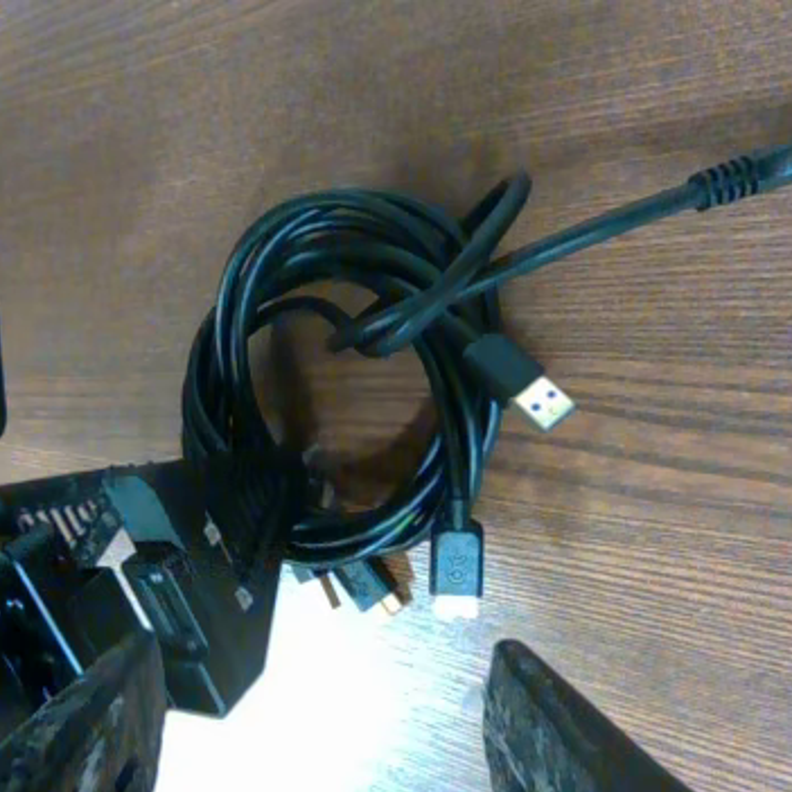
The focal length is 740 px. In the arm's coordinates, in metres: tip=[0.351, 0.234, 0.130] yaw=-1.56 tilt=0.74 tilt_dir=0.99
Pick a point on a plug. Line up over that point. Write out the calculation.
Plug: at (508, 373)
Spot straight below the gripper: (630, 515)
Error right in the picture ≈ -0.027 m
Error up in the picture ≈ 0.039 m
Picture right, in the arm's axes = (cos(yaw), sin(yaw)) = (cos(-1.56), sin(-1.56)) = (0.011, -1.000)
Picture up, in the arm's axes = (-sin(yaw), cos(yaw)) = (1.000, 0.011)
Move = error right × picture right + error up × picture up = -0.027 × (0.011, -1.000) + 0.039 × (1.000, 0.011) = (0.039, 0.027) m
Target = tip + move = (0.351, 0.234) + (0.039, 0.027) = (0.390, 0.261) m
Distance to move = √(0.039² + 0.027²) = 0.047 m
Lined up before the move (within 0.02 m)? 0.047 ≥ 0.02, so no
